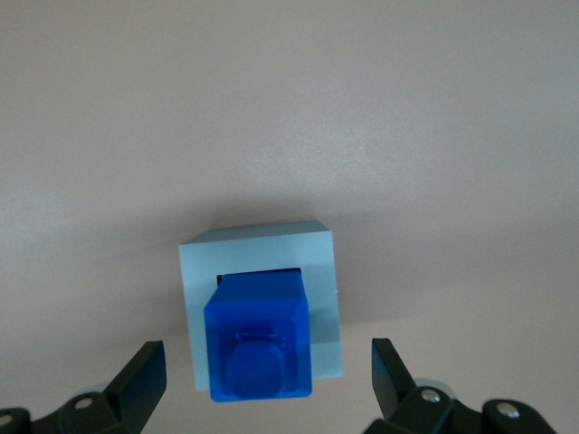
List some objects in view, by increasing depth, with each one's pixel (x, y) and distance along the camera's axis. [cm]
- blue plastic block: [257, 325], 15.2 cm
- light blue square box: [308, 246], 21.5 cm

